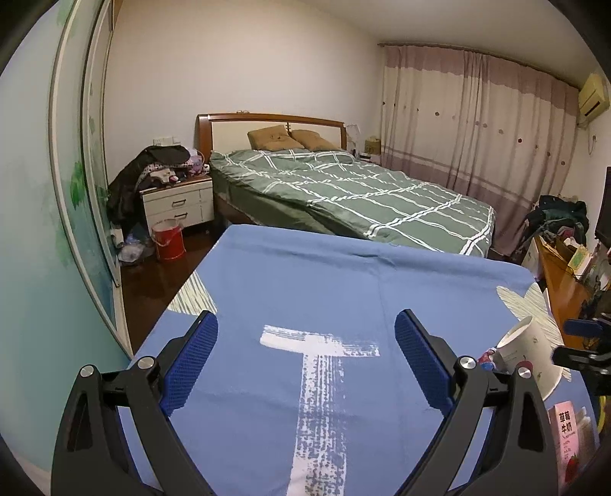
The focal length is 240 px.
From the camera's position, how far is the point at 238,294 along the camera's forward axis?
0.27 metres

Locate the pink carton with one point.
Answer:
(571, 439)

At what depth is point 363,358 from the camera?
207 millimetres

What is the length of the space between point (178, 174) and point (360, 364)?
71.98 inches

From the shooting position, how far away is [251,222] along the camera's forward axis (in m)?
1.40

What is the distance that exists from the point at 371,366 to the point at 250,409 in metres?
0.12

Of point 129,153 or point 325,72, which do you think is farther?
point 325,72

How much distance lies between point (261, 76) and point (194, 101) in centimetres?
74.2

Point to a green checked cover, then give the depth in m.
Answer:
(363, 191), 1.403 m

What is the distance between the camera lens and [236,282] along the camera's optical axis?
0.930 ft

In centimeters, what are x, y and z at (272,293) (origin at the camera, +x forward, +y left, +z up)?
(27.7, 3.6, -5.0)

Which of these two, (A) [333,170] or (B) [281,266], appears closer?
(B) [281,266]

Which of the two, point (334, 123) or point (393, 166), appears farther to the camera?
point (393, 166)

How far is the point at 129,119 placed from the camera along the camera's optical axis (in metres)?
1.32

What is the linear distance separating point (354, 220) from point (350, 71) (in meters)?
2.77

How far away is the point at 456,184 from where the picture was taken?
2440 mm

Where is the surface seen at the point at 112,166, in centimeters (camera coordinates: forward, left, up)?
(140.2, 160.7, 72.1)

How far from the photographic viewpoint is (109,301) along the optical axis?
93.5cm

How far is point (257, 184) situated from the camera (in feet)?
4.49
